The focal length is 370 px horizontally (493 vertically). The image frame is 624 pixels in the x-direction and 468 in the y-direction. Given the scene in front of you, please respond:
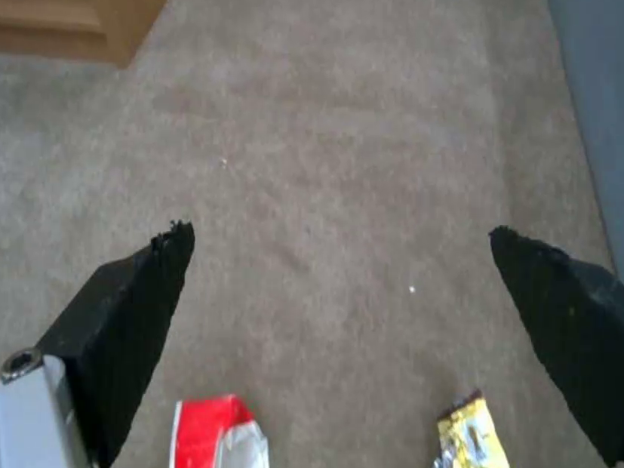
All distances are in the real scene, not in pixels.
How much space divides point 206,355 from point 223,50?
1.548 ft

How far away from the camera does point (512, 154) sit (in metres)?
0.558

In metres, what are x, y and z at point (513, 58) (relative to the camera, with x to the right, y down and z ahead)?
(0.364, -0.238, 0.663)

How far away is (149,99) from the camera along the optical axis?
65.8 cm

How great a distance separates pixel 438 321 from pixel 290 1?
606 mm

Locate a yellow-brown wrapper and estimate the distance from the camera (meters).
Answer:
(471, 440), 0.349 meters

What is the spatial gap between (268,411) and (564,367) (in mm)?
350

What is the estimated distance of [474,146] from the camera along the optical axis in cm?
57.0

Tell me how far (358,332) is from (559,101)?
467mm

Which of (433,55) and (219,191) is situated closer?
(219,191)

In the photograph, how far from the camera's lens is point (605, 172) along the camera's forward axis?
48.9 centimetres

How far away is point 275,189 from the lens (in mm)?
547

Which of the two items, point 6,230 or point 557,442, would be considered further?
point 6,230

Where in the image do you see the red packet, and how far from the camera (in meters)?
(216,448), 0.328 meters

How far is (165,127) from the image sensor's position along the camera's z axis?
24.49 inches

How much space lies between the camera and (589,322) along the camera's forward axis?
83 mm

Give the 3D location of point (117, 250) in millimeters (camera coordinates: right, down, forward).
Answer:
(-269, 18, 508)

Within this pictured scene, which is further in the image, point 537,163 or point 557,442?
point 537,163

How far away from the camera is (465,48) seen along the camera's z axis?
2.248 feet
